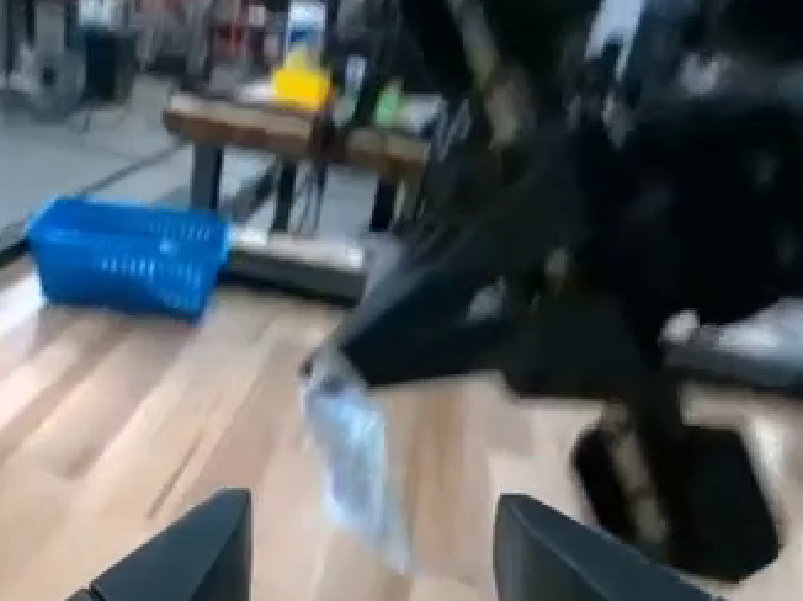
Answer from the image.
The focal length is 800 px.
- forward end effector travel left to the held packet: 0.077 meters
